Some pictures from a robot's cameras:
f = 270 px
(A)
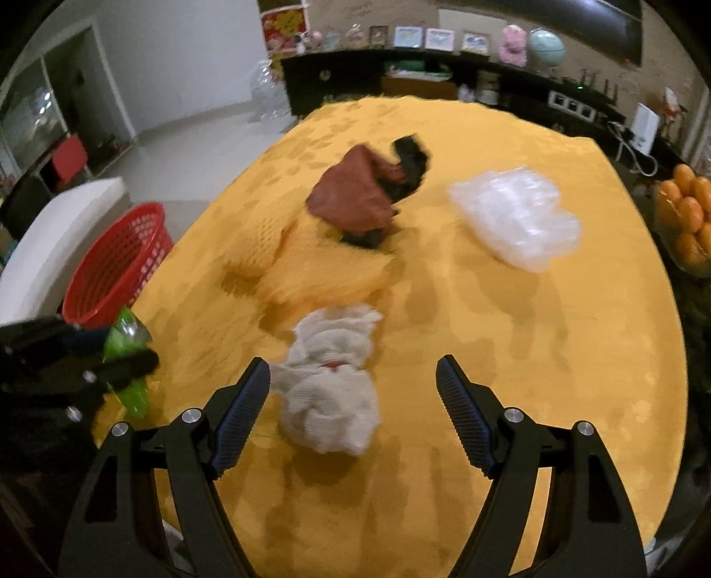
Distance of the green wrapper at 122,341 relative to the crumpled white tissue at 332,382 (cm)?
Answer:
12.7
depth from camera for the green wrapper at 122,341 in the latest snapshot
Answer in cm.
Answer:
11.7
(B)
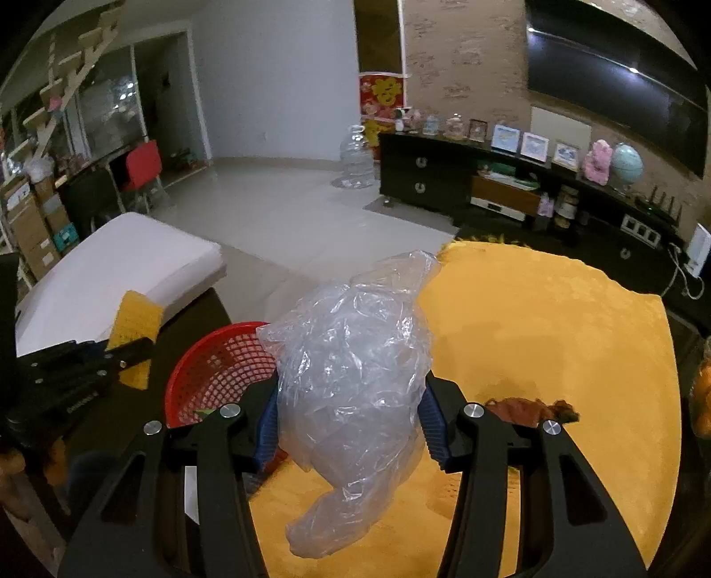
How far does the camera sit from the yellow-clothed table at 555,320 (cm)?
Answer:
35.2
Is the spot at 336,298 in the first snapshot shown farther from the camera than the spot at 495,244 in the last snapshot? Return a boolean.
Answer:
false
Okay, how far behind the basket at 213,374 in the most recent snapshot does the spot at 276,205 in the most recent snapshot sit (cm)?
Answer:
131.8
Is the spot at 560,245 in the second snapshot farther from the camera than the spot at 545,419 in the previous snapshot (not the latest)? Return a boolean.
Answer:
true
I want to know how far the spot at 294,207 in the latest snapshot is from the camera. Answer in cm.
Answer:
163.4
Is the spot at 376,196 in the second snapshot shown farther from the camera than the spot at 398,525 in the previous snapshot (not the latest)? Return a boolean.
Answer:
true
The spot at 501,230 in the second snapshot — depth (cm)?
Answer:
120.9
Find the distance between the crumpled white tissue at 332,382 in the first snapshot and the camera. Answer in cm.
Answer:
11.8
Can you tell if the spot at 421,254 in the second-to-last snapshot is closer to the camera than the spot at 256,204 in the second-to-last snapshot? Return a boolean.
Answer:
true
